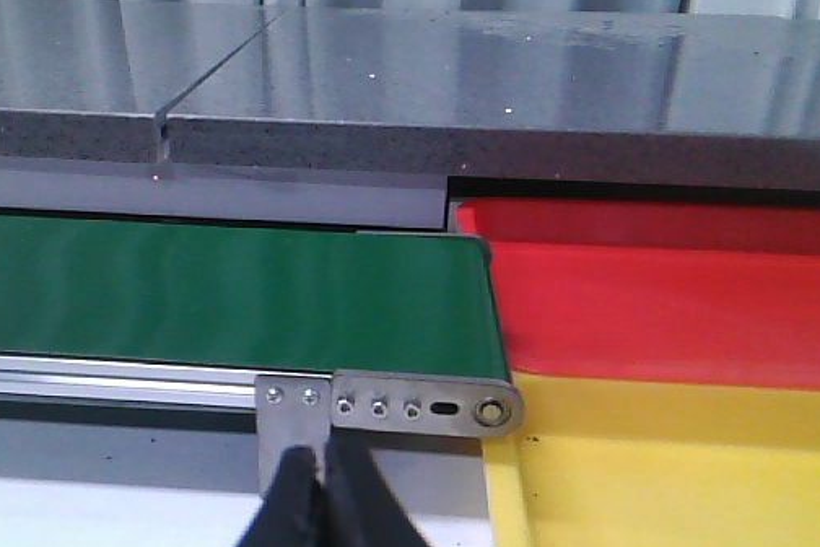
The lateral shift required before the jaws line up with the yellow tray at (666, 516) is 15.2 centimetres to the right.
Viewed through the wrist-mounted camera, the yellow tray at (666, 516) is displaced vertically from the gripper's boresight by 15.1 centimetres down.
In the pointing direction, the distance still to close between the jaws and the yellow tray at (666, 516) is 20.4 centimetres.
